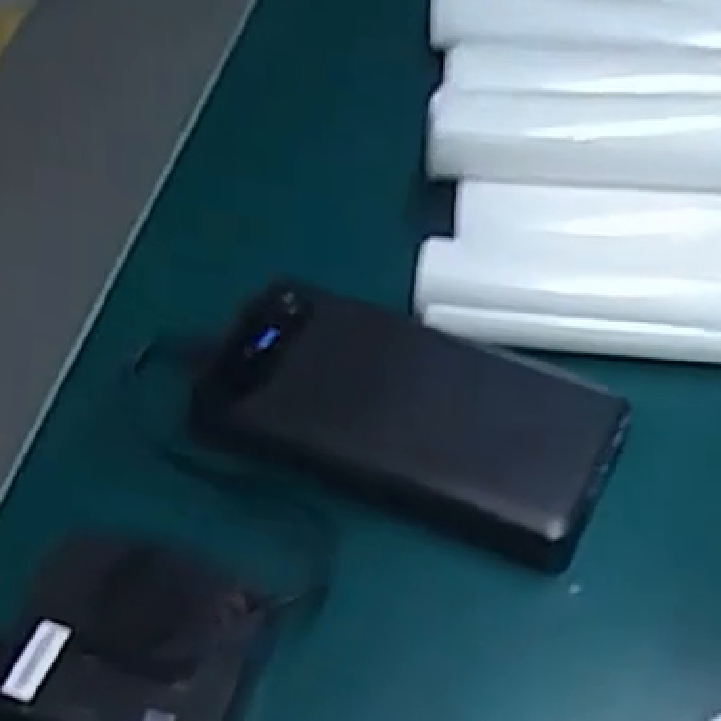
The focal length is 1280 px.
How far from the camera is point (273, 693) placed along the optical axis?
430 mm

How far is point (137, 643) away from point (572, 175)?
257mm

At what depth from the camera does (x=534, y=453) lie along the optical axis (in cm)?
46.9

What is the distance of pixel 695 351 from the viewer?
504 mm

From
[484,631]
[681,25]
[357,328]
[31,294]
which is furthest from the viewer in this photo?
[31,294]

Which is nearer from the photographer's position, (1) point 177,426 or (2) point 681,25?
(1) point 177,426

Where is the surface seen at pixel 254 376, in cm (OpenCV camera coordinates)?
(-4.0, 0.6, 48.9)

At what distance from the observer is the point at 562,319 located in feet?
1.662

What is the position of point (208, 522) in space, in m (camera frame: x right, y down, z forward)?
(-0.056, 0.060, 0.470)

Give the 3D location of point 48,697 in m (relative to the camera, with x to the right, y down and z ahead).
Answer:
(-0.098, 0.106, 0.402)

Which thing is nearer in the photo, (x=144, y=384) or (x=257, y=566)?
(x=257, y=566)

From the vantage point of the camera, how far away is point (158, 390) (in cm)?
50.4

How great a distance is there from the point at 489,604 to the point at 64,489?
6.50 inches

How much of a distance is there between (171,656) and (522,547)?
0.439 ft

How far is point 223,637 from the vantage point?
409mm

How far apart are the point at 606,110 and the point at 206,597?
255mm

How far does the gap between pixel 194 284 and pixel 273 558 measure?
0.156 meters

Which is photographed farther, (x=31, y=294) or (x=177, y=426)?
(x=31, y=294)

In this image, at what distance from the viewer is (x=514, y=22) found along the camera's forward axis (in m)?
0.602

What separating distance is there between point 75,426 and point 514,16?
280 millimetres

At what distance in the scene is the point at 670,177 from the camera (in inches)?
20.57

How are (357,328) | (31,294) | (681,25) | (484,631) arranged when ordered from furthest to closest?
(31,294), (681,25), (357,328), (484,631)

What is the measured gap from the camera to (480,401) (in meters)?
0.476
